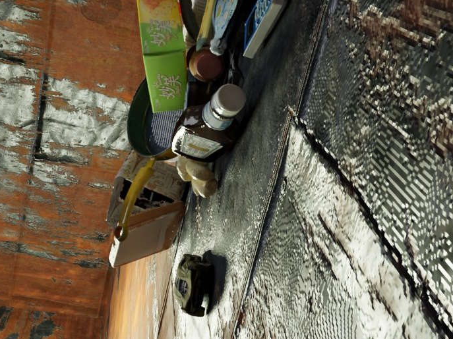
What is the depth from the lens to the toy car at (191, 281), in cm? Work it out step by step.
Edges: (200, 256), (190, 314)
True size across the view ≈ 8.4 cm
Size in the image = √((200 − 190)² + (314 − 256)²) = 59 px
Focal length ≈ 610 px
Distance = focal length × true size / size in the image = 610 × 8.4 / 59 = 86.8 cm
